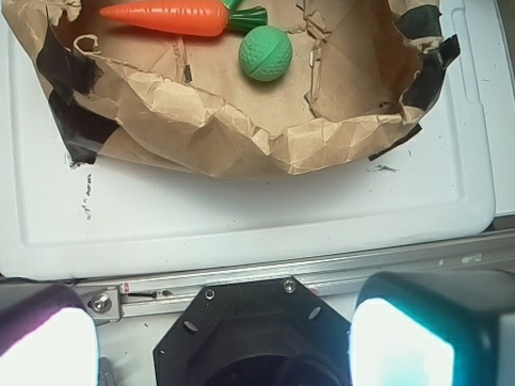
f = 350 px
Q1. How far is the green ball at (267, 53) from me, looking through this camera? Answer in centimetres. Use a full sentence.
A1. In camera coordinates, the green ball at (267, 53) has a depth of 26.0 centimetres.

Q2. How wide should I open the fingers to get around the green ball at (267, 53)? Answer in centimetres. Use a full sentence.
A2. From the image, the width of the green ball at (267, 53) is estimated at 4.0 centimetres.

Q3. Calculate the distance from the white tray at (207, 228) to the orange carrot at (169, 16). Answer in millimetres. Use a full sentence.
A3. The segment joining the white tray at (207, 228) and the orange carrot at (169, 16) has a length of 165 millimetres.

